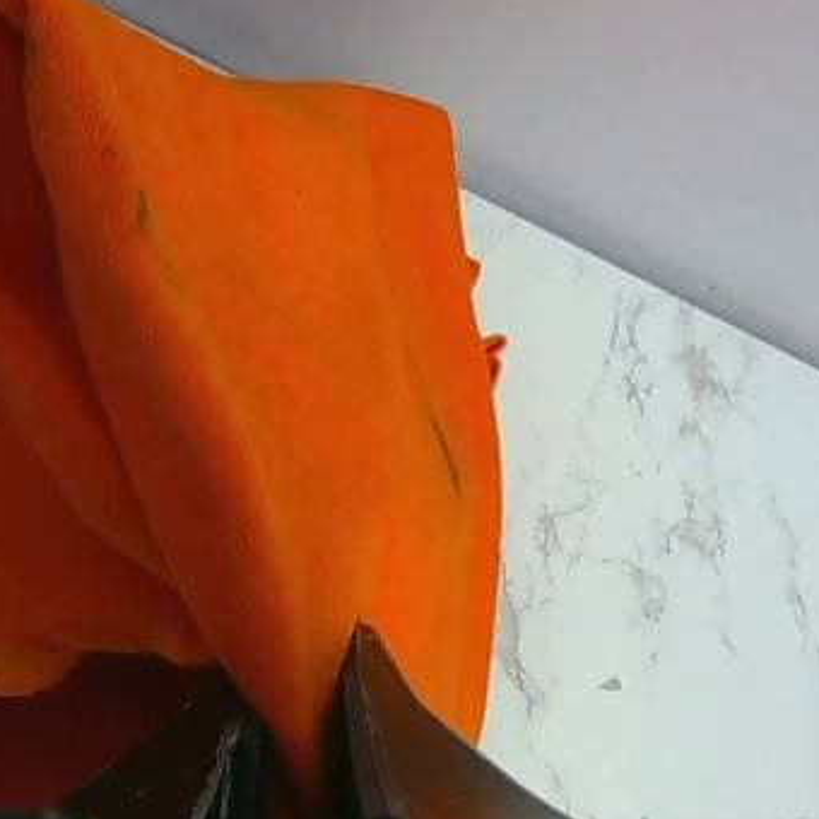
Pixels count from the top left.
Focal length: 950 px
How distant is the orange cloth at <201, 432> from the gripper fingertips?
A. 1.7 in B. 3.1 in
A
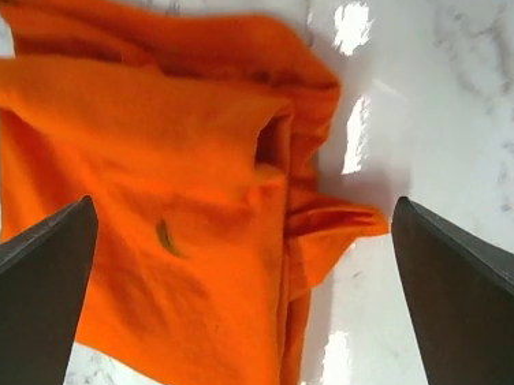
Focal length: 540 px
How distant is the orange cloth at <189, 123> from the gripper fingertips?
A. 1.2 in B. 0.6 in C. 2.4 in D. 0.3 in
C
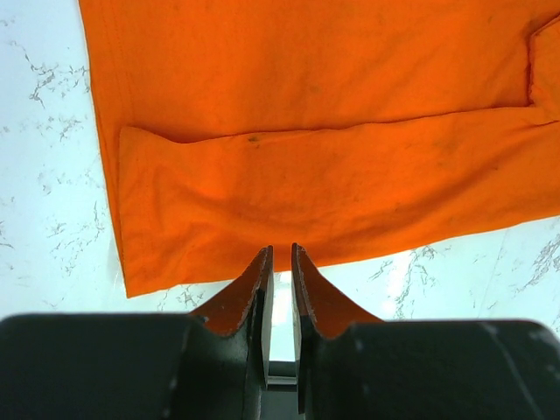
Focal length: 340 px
How distant is the orange cloth at <368, 129> from the gripper fingertips?
A. 3.4 in B. 29.7 in C. 7.0 in D. 14.4 in
C
